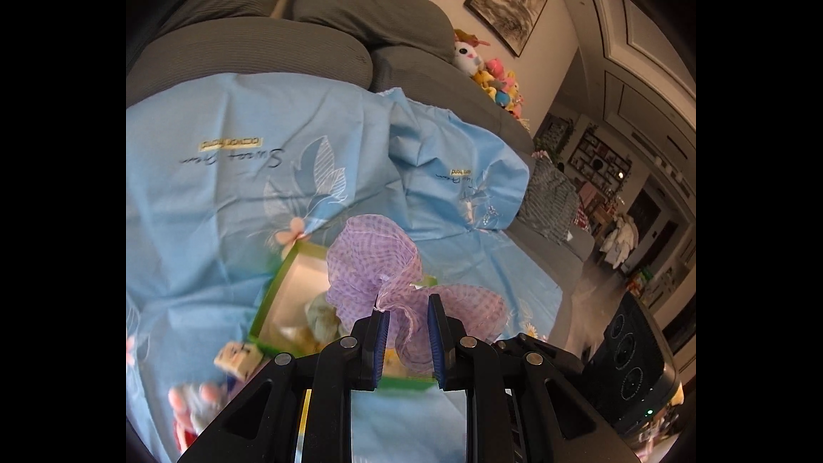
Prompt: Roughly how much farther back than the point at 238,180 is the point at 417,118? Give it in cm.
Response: 22.8 cm

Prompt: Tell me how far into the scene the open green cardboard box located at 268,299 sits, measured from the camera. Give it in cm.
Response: 26.6 cm

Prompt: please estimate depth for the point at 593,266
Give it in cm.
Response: 251.1 cm

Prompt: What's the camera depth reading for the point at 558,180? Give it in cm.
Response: 113.2 cm

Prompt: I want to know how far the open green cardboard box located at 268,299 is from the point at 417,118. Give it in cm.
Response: 48.4 cm

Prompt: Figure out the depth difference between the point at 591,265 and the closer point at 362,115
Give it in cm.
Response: 216.6 cm

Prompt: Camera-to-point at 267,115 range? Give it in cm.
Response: 23.4 cm

